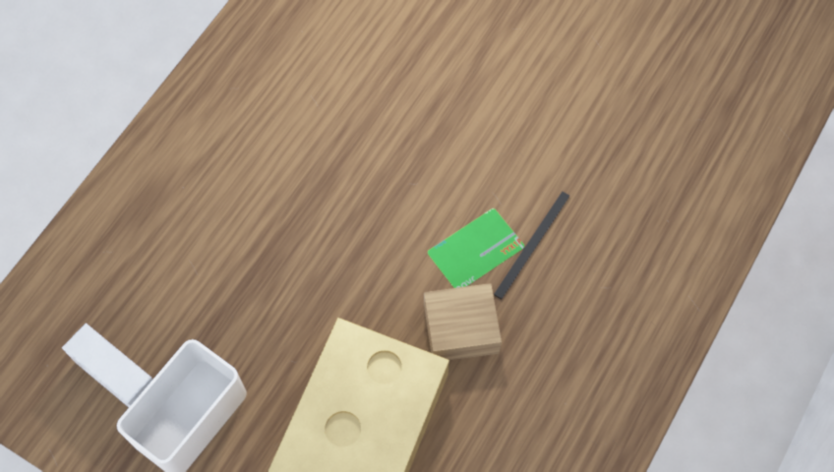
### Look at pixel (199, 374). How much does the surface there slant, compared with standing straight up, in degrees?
90 degrees

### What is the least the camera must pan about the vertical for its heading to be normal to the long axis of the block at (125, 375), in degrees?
38 degrees

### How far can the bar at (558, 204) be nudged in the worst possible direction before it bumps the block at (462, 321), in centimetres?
0.5 centimetres

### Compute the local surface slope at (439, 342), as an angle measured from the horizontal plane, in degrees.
0 degrees

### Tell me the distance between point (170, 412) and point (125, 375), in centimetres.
6.2 centimetres

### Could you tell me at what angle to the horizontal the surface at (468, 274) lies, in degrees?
0 degrees

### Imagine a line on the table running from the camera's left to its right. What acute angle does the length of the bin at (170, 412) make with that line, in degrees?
54 degrees

